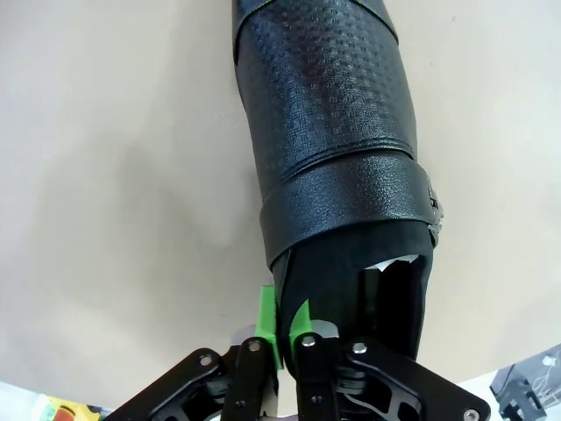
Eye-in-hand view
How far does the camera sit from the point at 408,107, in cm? 11.5
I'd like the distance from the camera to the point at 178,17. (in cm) 14.7
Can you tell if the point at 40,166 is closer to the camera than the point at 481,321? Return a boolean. true
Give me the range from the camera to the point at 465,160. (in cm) 19.0
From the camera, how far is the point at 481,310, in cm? 24.0
